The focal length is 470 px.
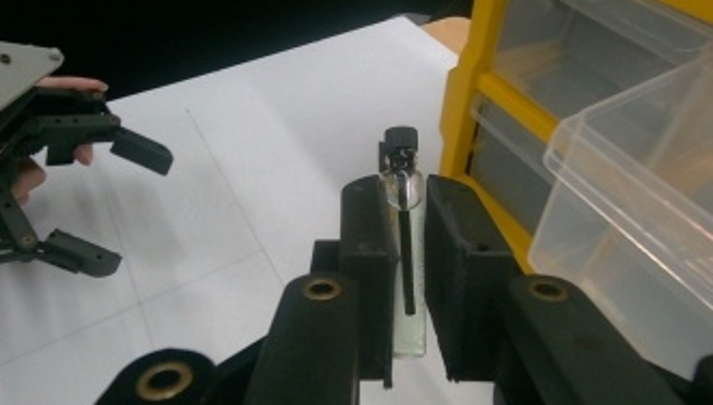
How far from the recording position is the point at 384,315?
78 millimetres

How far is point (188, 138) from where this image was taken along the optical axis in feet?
1.431

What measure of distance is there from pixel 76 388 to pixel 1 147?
15.0cm

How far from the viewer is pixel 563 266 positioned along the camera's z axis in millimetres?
195

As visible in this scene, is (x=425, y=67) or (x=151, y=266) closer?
(x=151, y=266)

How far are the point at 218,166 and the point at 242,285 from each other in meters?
0.126

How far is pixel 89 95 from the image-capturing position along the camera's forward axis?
1.032ft

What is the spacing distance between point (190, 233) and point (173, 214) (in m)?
0.027

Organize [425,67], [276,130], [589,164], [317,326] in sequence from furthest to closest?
1. [425,67]
2. [276,130]
3. [589,164]
4. [317,326]

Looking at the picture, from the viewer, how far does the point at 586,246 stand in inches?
7.12

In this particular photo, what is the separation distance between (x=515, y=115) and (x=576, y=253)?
124 mm

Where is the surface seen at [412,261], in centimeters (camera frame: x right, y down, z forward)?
(1.1, 1.1, 9.0)

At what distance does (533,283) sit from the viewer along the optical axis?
0.071 metres

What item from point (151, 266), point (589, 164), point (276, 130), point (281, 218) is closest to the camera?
point (589, 164)

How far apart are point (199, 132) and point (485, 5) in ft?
0.943

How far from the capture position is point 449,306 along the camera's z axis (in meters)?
0.080

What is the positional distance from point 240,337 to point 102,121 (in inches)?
6.71

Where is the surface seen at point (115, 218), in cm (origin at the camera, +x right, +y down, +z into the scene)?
(-19.2, 1.3, 37.3)

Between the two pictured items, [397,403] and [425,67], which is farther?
[425,67]

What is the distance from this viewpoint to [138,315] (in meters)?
0.319

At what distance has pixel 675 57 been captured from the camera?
18.5cm

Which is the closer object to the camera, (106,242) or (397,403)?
(397,403)

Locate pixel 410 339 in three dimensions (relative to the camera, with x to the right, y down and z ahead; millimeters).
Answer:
(10, 26, 89)
